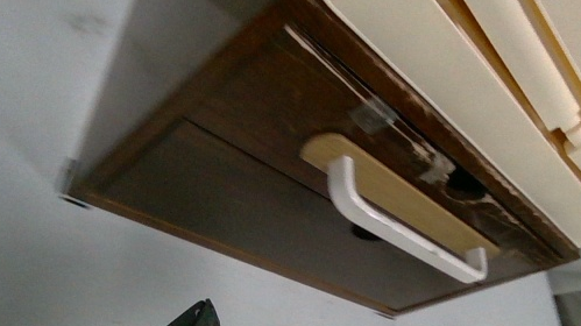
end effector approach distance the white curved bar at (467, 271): 18.6 cm
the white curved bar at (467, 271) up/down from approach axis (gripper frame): 13.4 cm down
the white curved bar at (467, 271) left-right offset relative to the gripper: 7.1 cm to the right
